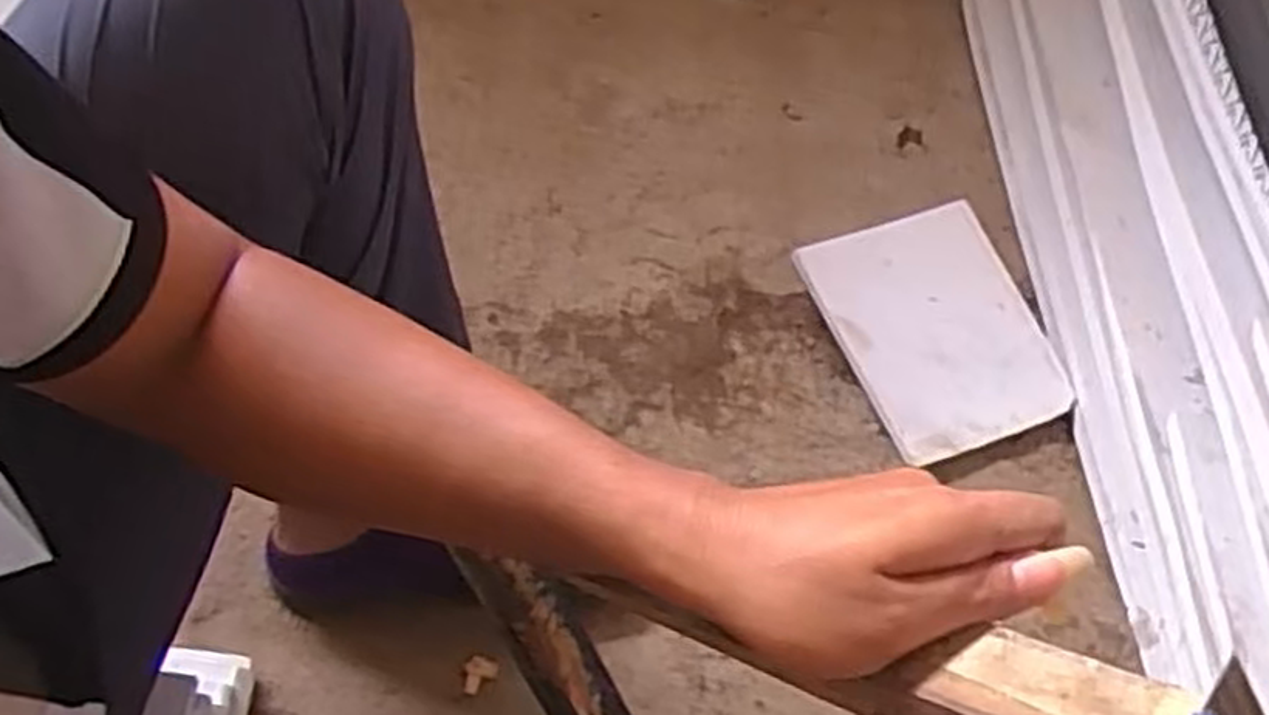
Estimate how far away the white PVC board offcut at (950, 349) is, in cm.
101.0
